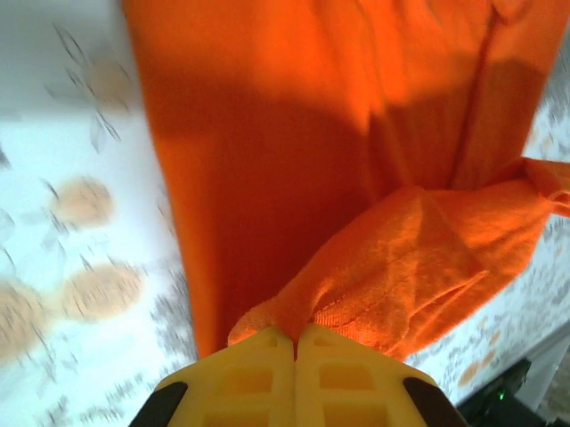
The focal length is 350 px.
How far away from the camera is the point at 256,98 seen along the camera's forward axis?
13.5 cm

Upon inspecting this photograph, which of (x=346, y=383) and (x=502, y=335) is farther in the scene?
(x=502, y=335)

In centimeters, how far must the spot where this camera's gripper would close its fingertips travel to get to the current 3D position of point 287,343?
1.7

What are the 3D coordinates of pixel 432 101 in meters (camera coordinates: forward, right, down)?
(0.194, 0.081, -0.063)

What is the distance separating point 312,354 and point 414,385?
21 millimetres

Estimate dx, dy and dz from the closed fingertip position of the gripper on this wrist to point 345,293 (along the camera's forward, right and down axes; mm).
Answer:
(19, 17, -9)

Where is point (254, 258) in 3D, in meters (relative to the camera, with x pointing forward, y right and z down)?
(0.163, -0.016, 0.021)

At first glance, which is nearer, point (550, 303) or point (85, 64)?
point (85, 64)

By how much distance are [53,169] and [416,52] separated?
0.168 meters

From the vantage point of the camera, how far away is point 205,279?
157 millimetres

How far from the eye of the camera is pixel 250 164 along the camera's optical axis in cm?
14.4

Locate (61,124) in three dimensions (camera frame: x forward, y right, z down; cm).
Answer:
(11.2, -7.4, -2.9)

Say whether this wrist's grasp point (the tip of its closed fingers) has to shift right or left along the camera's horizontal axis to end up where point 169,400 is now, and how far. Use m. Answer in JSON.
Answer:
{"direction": "left", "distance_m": 0.022}

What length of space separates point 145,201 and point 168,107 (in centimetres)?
3.8

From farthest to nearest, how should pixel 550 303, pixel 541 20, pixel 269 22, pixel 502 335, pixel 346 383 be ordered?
pixel 550 303 > pixel 502 335 > pixel 541 20 > pixel 269 22 > pixel 346 383

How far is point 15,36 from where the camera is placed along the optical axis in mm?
98

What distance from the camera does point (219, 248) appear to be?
0.503 ft

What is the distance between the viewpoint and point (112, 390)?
0.162m

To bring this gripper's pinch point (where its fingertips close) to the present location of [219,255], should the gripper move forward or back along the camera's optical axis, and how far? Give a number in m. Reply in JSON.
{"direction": "forward", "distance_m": 0.061}

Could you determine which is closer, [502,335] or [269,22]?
[269,22]

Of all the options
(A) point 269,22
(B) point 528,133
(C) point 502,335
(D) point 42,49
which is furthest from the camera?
(C) point 502,335

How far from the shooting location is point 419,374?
0.064 m

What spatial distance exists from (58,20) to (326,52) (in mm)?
93

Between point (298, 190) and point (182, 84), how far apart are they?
6.8 centimetres

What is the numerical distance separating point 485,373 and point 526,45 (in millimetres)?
424

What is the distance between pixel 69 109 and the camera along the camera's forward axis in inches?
4.40

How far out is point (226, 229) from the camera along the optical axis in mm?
151
